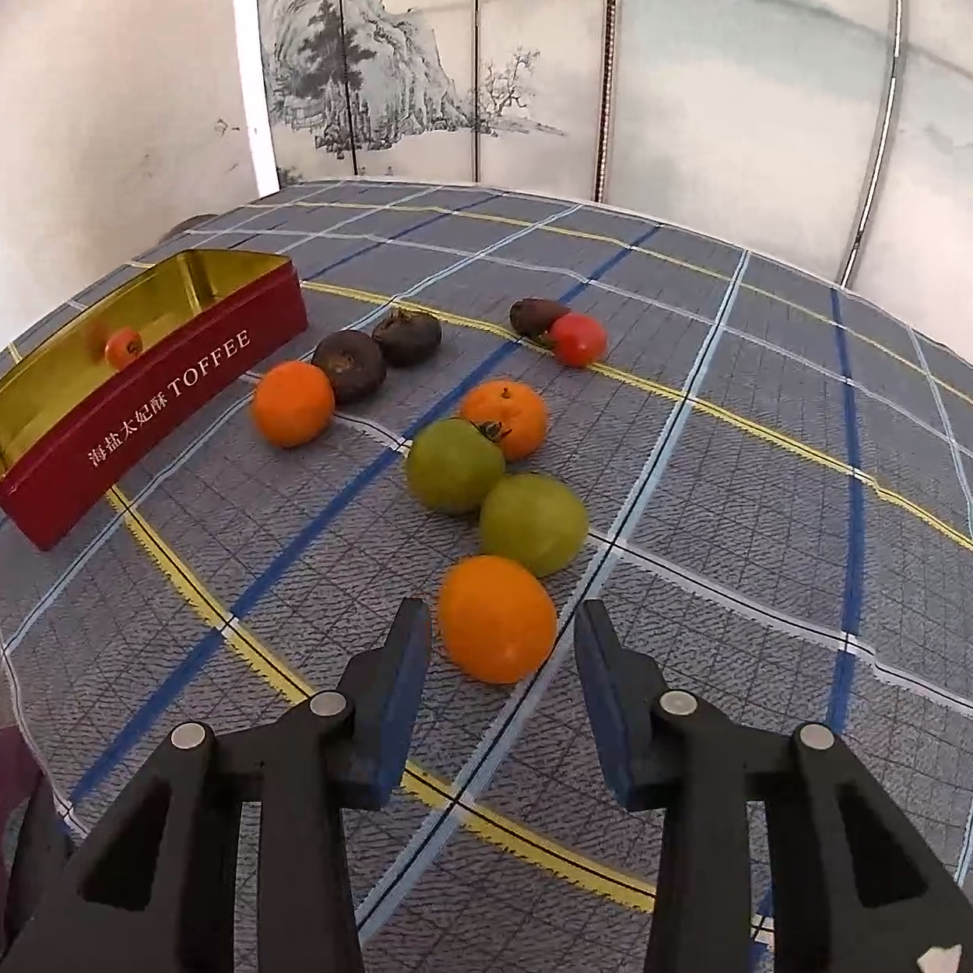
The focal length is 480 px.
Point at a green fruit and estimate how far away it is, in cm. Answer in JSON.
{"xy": [533, 521], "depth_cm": 15.1}
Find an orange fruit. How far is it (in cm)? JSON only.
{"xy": [494, 612], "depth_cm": 12.8}
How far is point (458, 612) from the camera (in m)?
0.131
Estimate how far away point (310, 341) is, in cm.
28.0
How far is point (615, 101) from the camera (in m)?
0.638
